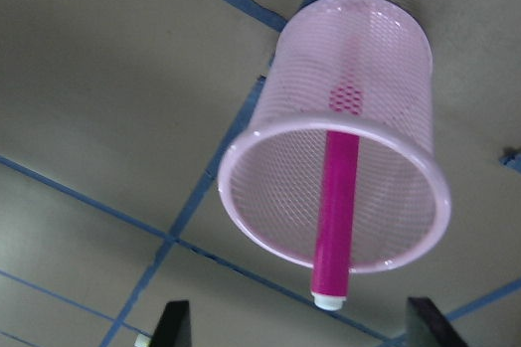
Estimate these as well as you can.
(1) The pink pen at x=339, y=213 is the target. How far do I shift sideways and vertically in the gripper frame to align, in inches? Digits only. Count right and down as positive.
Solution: (0.7, -1.2)
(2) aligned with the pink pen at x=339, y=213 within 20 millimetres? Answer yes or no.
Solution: no
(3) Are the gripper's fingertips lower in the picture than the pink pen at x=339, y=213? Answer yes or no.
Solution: yes
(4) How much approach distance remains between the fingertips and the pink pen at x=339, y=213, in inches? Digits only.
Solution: 1.1
